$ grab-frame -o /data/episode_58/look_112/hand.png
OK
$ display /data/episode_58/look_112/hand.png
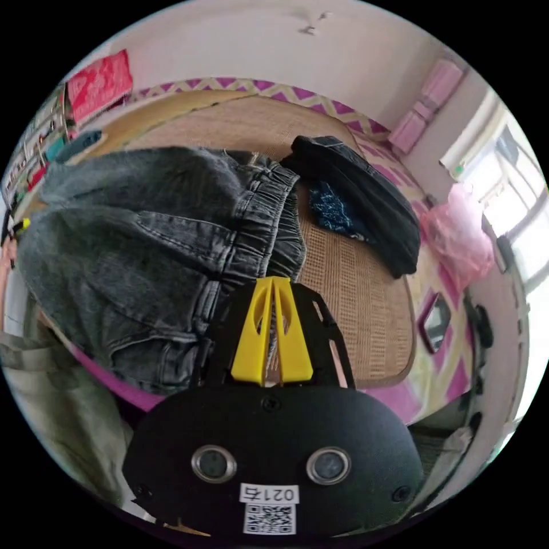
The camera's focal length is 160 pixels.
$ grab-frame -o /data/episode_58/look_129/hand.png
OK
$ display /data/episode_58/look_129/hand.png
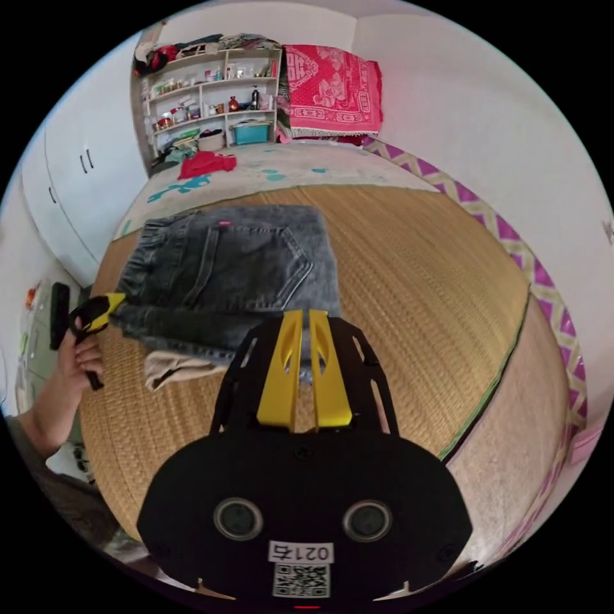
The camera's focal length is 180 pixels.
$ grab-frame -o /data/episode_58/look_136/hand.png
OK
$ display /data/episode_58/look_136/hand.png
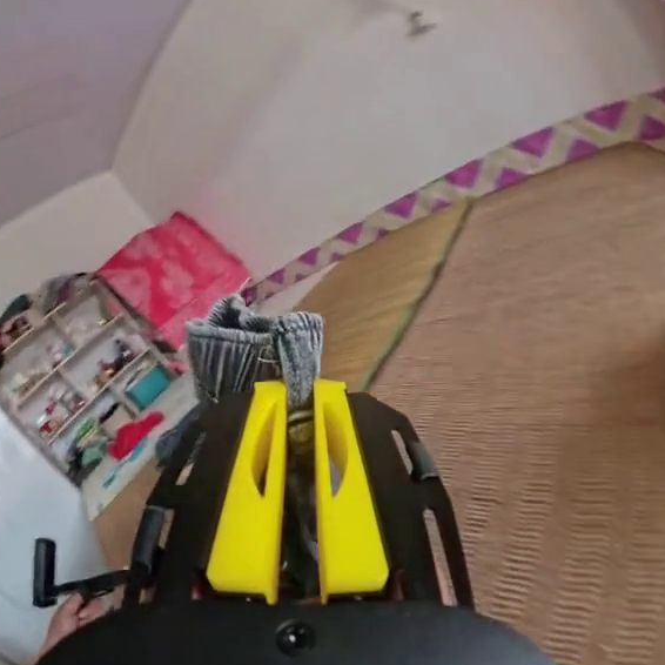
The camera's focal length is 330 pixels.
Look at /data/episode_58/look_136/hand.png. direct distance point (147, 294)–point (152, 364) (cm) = 89.3
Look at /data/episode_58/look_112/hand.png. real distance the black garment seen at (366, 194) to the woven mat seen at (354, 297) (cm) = 31.8
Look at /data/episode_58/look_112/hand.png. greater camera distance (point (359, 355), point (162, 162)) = point (162, 162)
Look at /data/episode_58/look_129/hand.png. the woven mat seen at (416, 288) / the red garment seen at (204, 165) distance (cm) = 179.5
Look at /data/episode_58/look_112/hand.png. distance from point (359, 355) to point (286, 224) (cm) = 35.9
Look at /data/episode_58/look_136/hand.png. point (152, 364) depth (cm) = 369.9
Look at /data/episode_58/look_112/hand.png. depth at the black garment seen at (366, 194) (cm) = 41.4
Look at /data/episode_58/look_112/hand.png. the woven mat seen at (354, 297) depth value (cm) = 38.1
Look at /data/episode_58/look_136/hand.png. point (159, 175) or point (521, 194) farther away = point (159, 175)
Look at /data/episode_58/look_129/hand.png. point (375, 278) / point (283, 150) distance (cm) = 202.1
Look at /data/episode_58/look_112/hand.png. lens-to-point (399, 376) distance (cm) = 31.0
